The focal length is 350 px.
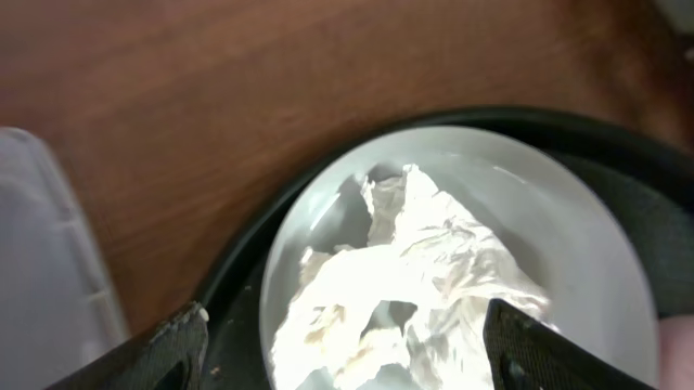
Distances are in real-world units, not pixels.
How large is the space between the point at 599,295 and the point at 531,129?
9.6 cm

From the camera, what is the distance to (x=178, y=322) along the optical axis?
81 mm

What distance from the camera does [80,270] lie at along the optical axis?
0.199 metres

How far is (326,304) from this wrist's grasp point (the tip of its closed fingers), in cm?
8.6

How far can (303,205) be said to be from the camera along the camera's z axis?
0.605 feet

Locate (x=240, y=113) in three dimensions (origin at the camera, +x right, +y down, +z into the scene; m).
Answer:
(-0.070, -0.054, 0.228)

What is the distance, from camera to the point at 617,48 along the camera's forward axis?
0.236 metres

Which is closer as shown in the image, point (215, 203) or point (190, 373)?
point (190, 373)

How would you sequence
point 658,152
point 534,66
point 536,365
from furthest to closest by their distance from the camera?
point 534,66, point 658,152, point 536,365

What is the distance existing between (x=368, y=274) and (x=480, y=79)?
150 millimetres

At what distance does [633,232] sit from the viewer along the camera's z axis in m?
0.200

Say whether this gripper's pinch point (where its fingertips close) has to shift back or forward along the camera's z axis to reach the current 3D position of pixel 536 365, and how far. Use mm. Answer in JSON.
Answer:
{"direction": "back", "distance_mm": 25}

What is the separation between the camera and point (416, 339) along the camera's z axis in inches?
7.11

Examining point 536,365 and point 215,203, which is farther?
point 215,203

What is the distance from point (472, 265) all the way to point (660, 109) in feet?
0.560

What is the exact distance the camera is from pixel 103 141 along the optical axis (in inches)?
8.83

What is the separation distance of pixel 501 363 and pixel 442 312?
96 mm

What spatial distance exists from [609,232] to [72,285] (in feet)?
0.952

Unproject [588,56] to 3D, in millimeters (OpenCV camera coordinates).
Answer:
(162, -94, 235)

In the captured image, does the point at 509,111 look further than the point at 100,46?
No

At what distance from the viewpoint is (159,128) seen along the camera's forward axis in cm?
22.6

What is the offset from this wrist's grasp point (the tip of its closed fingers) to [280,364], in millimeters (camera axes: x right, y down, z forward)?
(-31, 47, 73)

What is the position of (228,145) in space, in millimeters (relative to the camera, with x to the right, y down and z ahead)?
(-76, -32, 222)

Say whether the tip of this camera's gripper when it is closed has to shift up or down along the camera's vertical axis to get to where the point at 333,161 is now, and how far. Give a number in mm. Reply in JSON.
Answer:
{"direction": "up", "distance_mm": 52}

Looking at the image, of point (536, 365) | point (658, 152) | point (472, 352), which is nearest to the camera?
point (536, 365)

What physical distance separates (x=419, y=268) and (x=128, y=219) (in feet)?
0.568

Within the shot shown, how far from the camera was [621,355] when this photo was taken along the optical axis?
0.560ft
